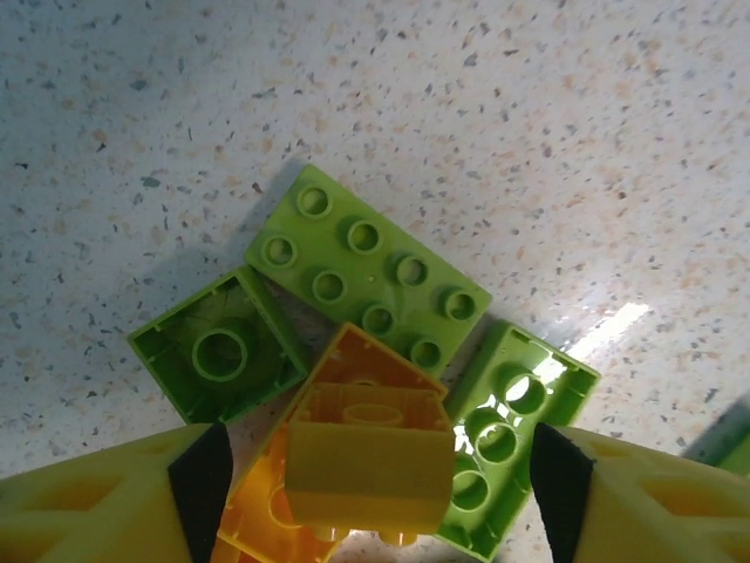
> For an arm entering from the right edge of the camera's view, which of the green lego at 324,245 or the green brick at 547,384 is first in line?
the green brick
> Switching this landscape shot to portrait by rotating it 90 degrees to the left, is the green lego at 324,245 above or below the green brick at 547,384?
below
